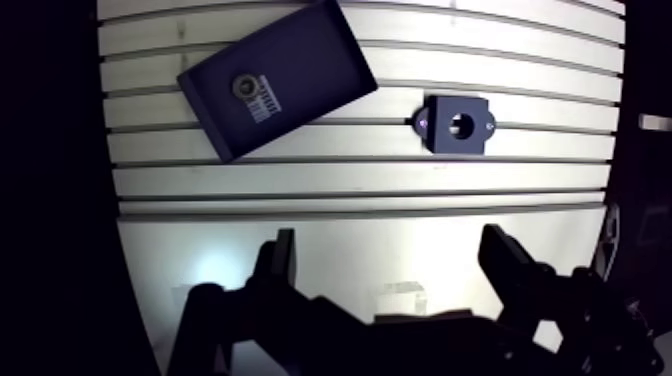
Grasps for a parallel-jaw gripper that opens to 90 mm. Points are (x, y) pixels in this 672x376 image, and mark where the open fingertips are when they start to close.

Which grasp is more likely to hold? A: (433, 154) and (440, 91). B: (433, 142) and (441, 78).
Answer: A

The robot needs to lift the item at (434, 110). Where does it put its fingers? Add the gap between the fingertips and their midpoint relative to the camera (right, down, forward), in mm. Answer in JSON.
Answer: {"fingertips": [[429, 156], [436, 89]], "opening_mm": 89, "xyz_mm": [146, -90, 480]}

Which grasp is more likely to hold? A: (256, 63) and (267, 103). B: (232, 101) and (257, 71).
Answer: B

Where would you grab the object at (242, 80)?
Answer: [[237, 66], [256, 107]]

